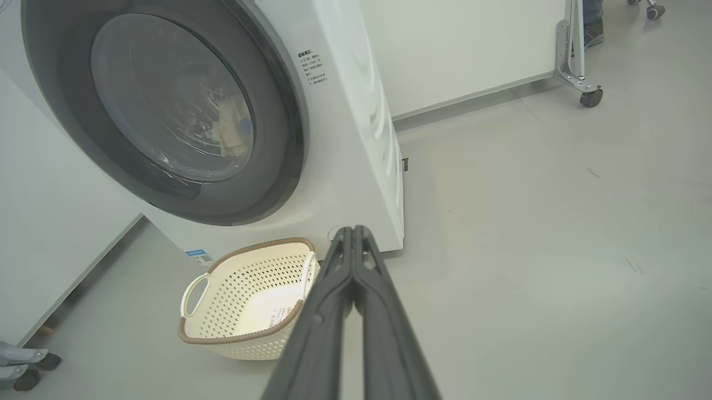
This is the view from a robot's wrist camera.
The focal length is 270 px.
Between point (567, 226) and point (284, 51), which is at greater depth?
=> point (567, 226)
I want to know how far point (572, 308) is from the camera. In millimeters, please.
=> 427 millimetres
What is the depth value of point (61, 308) (millimeters)?
=> 1074 millimetres
If I'm looking through this camera, how far away is point (632, 336) (millimeters)?
=> 367 millimetres
